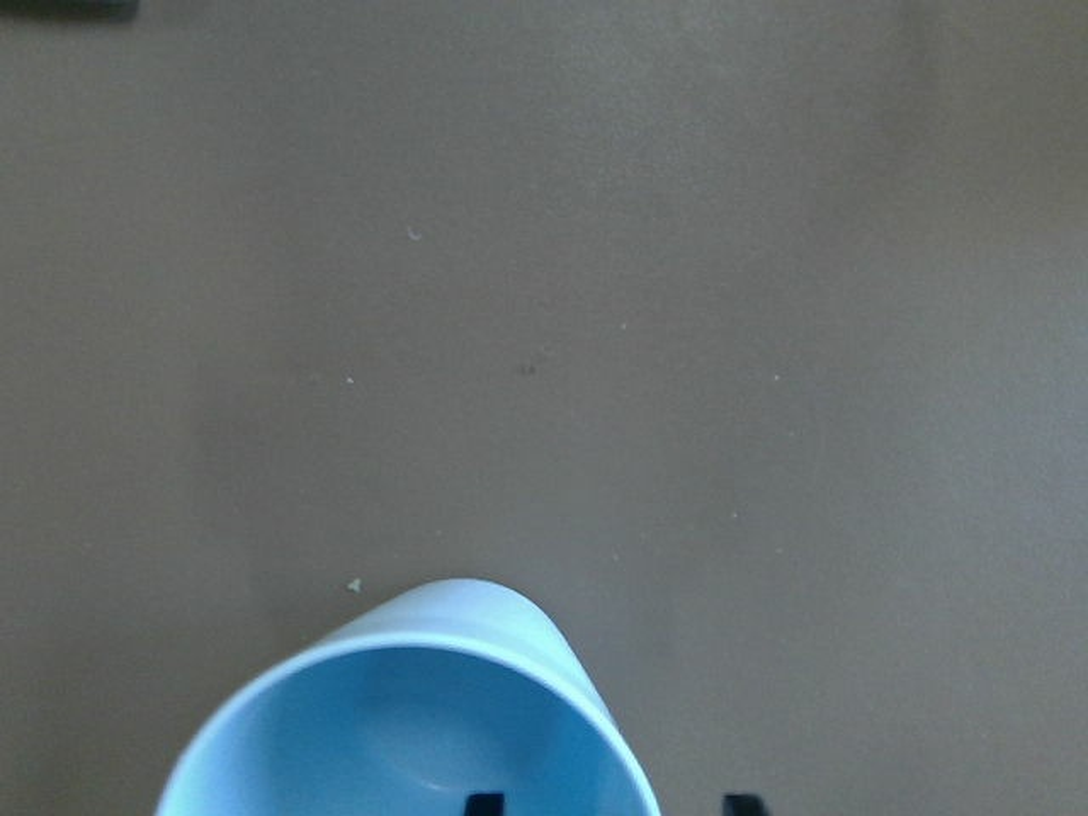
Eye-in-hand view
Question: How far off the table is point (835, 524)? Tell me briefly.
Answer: Point (835, 524) is 0 millimetres above the table.

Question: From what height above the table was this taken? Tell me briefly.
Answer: The lens's height over the table is 199 millimetres.

